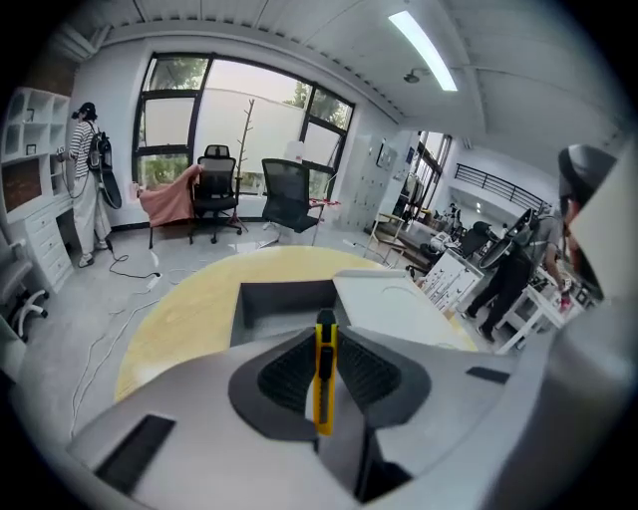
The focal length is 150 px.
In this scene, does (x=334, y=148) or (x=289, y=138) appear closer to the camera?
(x=289, y=138)

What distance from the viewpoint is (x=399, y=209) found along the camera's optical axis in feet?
13.932

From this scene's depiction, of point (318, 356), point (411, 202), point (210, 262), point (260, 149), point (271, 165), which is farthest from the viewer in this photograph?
point (411, 202)

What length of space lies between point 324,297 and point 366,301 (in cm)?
6.7

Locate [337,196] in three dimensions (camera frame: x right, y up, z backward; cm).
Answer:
(32.7, 122.7, -305.3)

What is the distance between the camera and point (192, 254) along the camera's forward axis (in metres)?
1.324

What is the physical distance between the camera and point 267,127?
1959 mm

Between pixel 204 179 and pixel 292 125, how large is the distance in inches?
67.46

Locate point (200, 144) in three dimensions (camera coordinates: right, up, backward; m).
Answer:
(-1.773, 1.617, -1.566)

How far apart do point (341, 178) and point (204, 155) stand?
7.975 ft

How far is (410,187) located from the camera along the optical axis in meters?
4.109

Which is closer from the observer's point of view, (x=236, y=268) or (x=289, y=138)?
(x=236, y=268)

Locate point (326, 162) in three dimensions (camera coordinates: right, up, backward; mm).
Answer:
(96, 1925, -2869)

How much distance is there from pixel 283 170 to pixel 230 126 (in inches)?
67.79

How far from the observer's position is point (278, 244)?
1928 mm

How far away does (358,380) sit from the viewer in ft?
0.254

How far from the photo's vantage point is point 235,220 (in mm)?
2014

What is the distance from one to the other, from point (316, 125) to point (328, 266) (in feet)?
10.269

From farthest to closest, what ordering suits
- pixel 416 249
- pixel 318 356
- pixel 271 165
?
pixel 416 249, pixel 271 165, pixel 318 356

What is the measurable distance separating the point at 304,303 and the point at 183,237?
2167mm

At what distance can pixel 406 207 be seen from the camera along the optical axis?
4.598 meters

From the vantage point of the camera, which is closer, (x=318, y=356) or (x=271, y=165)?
(x=318, y=356)

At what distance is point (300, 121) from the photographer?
213.0 centimetres
